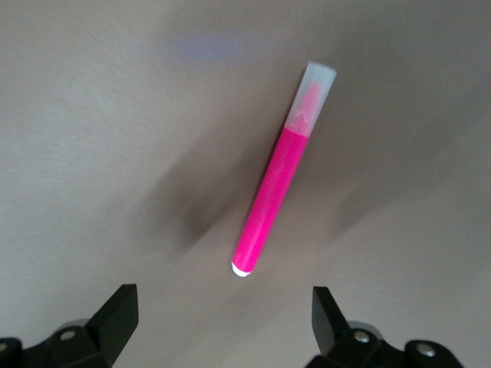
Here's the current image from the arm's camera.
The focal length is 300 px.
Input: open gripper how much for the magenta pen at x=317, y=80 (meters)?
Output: 0.015 meters
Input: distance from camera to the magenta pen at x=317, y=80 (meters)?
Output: 0.151 meters
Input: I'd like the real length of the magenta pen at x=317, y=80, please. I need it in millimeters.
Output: 134 millimeters
